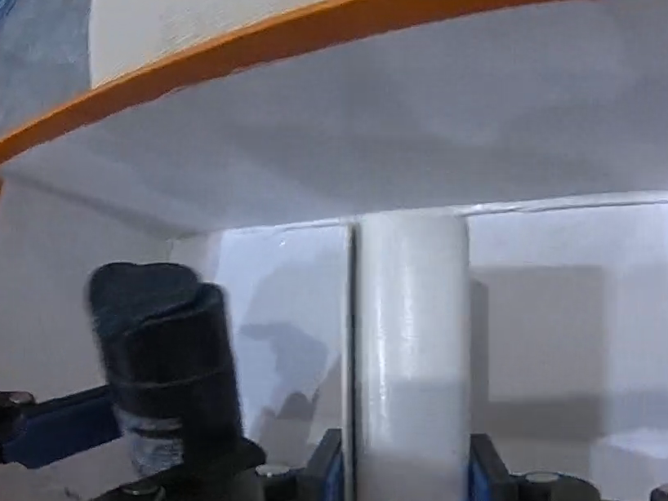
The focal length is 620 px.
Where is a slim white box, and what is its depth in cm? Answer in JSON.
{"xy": [411, 374], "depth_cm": 12.8}
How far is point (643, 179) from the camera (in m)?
0.18
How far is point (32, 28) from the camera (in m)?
1.70
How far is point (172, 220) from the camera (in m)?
0.27
